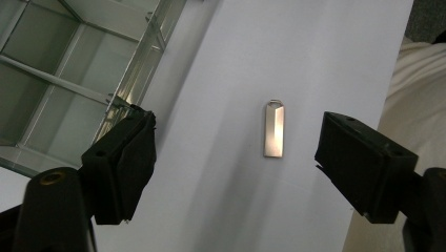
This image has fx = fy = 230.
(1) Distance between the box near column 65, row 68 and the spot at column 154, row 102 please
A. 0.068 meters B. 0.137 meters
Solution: A.
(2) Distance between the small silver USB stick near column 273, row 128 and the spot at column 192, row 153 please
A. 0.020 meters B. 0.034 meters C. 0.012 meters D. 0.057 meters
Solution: D.
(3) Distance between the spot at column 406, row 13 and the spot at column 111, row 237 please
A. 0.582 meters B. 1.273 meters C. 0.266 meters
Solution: C.
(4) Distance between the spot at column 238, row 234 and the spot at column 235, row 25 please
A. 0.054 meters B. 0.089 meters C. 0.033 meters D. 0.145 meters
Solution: D.
